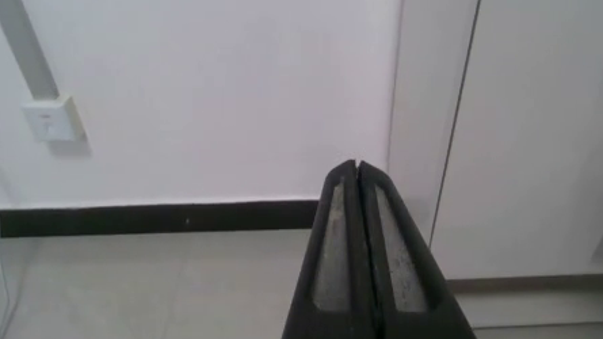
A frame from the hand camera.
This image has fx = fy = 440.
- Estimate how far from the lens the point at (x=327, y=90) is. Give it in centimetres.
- Around 71.7 cm.
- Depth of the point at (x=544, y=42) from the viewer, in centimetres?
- Around 41.4 cm.
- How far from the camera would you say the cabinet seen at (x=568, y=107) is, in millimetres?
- Around 457 mm.
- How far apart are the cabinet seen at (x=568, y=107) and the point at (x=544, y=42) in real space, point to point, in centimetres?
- Around 8.7 cm.
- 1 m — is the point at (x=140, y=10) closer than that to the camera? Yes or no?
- Yes.
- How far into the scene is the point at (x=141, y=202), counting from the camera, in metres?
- Around 0.824 m.
